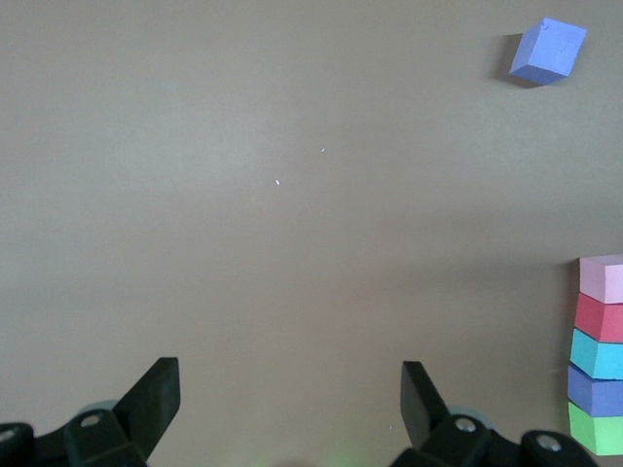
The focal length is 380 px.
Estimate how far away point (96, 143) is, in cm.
61.8
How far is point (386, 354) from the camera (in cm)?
65.5
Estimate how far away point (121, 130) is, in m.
0.612
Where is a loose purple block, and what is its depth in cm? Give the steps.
Position in the image: (549, 50)
Edge pixels: (519, 42), (575, 61)
Size in the image = √((575 - 519)² + (61 - 42)²) = 59 px
True size ≈ 7.9 cm
Depth = focal length × true size / size in the image = 380 × 7.9 / 59 = 50.9 cm
